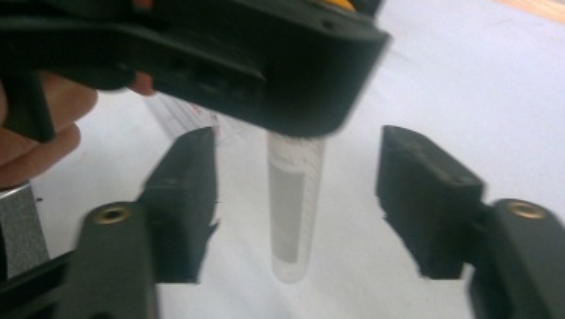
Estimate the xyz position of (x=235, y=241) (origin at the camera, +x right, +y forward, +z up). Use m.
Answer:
(-0.027, 0.195, -0.047)

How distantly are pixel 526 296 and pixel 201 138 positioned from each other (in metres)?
0.098

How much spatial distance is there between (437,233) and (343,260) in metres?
0.097

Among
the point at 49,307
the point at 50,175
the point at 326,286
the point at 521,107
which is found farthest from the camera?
the point at 521,107

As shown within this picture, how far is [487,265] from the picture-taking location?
0.089m

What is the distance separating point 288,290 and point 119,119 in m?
0.189

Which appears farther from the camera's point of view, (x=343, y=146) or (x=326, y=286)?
(x=343, y=146)

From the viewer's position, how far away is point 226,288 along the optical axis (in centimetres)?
17.7

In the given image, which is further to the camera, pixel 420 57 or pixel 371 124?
pixel 420 57

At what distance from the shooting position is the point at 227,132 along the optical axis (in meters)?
0.255

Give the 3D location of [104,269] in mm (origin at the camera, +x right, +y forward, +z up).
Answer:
(-37, 69, -23)

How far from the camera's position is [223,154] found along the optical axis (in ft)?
0.789

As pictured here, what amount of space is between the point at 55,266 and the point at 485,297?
108 mm

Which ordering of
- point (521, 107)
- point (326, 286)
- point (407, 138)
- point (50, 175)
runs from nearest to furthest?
point (407, 138) < point (326, 286) < point (50, 175) < point (521, 107)

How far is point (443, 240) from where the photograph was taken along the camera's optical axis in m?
0.097

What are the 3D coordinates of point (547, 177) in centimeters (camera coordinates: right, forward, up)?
(17.1, 22.4, -1.2)

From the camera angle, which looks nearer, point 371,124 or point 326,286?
point 326,286

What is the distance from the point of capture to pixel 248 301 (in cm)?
17.3

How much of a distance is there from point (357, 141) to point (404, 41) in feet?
0.504

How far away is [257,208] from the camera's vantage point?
209 millimetres

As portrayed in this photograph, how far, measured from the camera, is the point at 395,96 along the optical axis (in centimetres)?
28.1

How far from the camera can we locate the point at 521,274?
2.80 inches

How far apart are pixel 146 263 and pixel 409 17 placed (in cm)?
38.5
